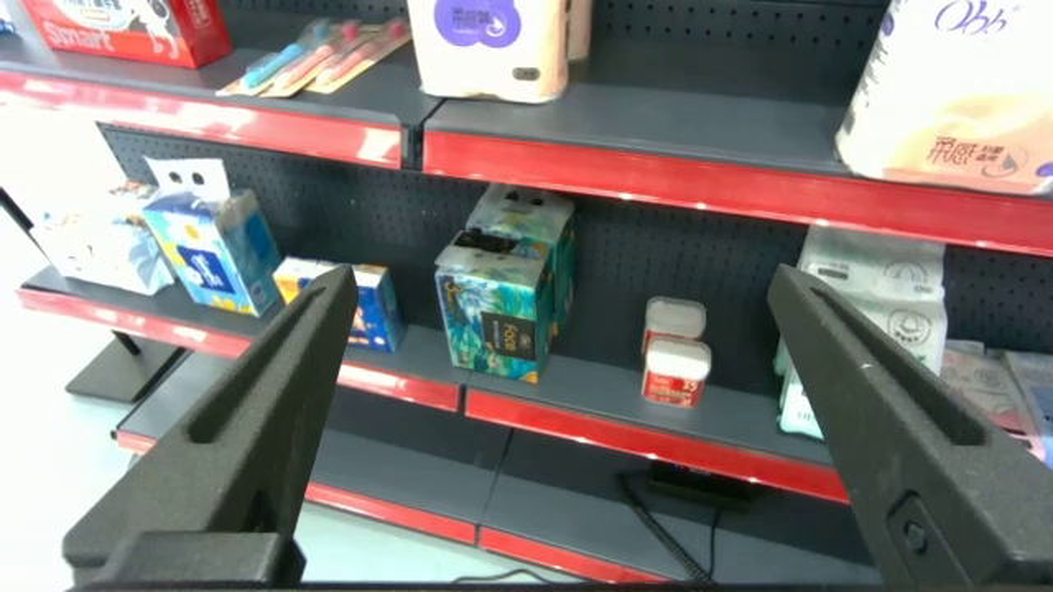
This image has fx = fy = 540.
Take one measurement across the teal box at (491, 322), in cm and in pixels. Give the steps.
True span ≈ 19.2 cm
Edge pixels: (489, 371), (497, 237)
Span in the image = √((497 − 489)² + (371 − 237)²) = 134 px
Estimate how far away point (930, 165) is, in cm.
41.3
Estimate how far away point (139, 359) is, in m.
1.341
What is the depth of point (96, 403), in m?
1.269
